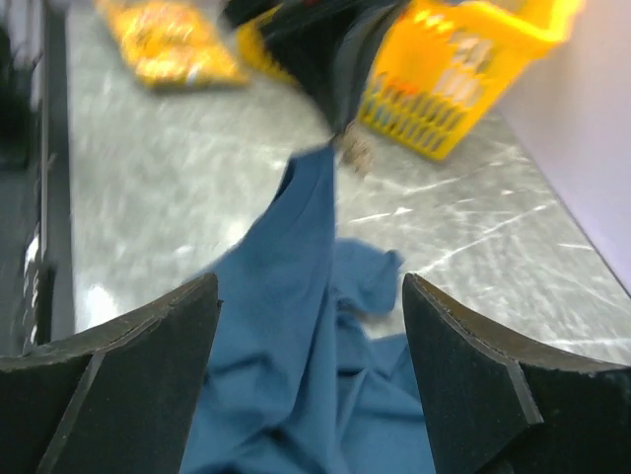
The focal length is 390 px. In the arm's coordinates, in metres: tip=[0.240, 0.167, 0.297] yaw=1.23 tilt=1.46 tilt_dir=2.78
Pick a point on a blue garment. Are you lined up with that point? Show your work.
Blue garment: at (303, 395)
Where the gripper would land if lowered vertically: (268, 387)
Gap right in the image ~ 0.030 m
Gap up in the image ~ -0.001 m
Image right, in the arm's axes = (cos(yaw), sin(yaw)) = (cos(1.23), sin(1.23)) = (0.334, 0.942)
Image up, in the arm's axes = (-sin(yaw), cos(yaw)) = (-0.942, 0.334)
Move = gap right * image right + gap up * image up = 0.030 * (0.334, 0.942) + (-0.001) * (-0.942, 0.334) = (0.011, 0.028) m
Goal = tip + move = (0.240, 0.167) + (0.011, 0.028) = (0.251, 0.195) m
Distance to move = sqrt(0.011**2 + 0.028**2) = 0.030 m
Lined up (within 0.02 m)? 0.030 >= 0.02, so no
